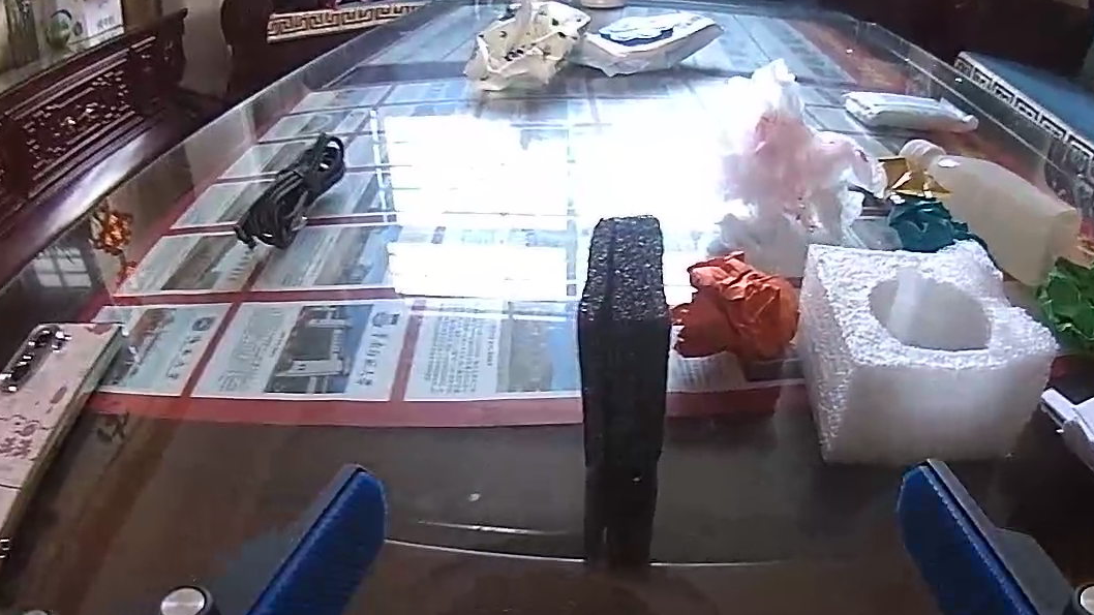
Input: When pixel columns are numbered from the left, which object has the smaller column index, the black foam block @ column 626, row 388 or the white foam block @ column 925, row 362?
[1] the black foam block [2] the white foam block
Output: 1
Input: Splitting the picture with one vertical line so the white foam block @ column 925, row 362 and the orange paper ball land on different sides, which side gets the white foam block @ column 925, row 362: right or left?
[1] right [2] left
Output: 1
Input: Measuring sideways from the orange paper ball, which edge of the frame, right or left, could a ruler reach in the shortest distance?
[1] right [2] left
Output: 1
